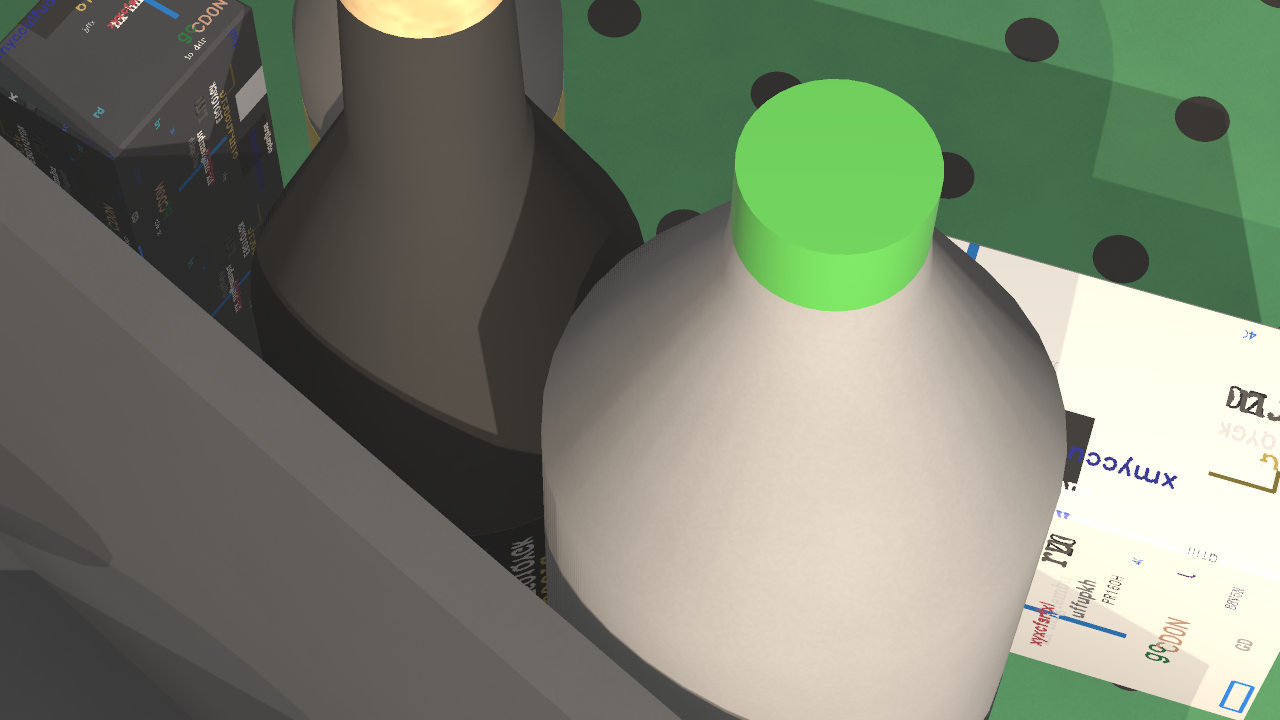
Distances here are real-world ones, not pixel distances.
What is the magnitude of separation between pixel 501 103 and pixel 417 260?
37 mm

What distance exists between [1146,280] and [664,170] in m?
0.13

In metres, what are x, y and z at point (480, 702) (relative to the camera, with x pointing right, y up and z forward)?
(-0.028, -0.060, 0.495)

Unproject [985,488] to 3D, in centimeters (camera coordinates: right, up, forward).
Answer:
(5.5, -2.0, 45.0)

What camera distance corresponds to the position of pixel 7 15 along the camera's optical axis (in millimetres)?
798

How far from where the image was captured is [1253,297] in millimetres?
759

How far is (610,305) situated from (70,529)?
223mm

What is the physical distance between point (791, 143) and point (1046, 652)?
1.049 ft

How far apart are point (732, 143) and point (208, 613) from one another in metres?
0.24

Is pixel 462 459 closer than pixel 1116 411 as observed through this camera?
Yes

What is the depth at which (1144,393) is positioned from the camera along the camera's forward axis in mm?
654

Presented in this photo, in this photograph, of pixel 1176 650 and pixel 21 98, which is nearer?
pixel 21 98

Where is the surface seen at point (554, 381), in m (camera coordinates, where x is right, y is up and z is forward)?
(-0.014, -0.004, 0.475)

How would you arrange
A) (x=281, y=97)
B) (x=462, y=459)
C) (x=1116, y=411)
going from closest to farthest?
(x=462, y=459) < (x=1116, y=411) < (x=281, y=97)

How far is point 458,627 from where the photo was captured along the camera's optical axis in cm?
47.3

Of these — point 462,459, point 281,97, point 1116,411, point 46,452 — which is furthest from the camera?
point 281,97

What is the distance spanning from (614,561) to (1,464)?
240 mm

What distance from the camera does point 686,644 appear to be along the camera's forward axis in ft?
1.50

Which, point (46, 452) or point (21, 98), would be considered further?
point (46, 452)

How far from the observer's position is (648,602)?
457 mm

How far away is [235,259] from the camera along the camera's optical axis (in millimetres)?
615

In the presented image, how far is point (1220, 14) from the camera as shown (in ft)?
2.64

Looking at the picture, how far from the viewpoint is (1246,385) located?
2.151 ft
